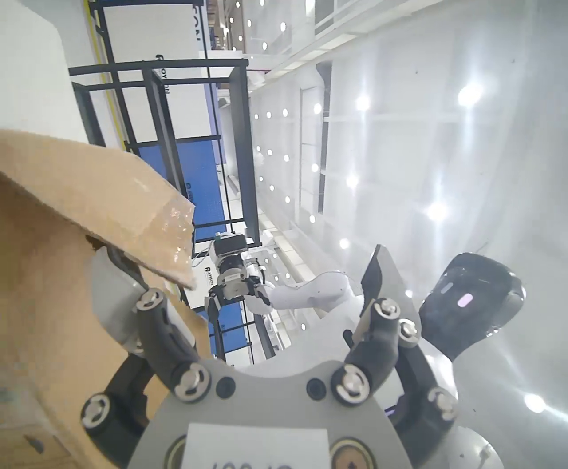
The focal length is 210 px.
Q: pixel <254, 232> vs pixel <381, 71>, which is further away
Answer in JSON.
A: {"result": "pixel <381, 71>"}
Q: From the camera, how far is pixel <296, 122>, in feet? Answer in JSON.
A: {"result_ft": 20.0}
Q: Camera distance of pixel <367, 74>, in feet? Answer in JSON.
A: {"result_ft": 14.6}
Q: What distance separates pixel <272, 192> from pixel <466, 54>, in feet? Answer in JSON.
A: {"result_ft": 18.2}
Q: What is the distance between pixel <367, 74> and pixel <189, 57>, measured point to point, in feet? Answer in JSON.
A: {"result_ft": 13.3}
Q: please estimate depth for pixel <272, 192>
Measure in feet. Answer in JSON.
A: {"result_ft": 24.4}
